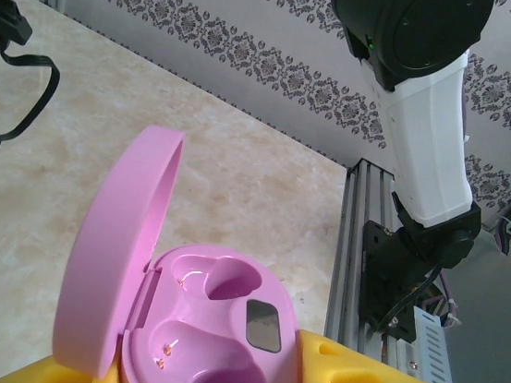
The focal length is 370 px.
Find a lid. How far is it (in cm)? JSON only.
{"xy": [119, 232], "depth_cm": 6.1}
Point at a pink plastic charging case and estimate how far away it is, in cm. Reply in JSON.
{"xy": [203, 320], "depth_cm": 8.3}
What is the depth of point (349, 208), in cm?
59.5
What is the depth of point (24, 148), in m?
0.420
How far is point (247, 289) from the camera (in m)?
0.103
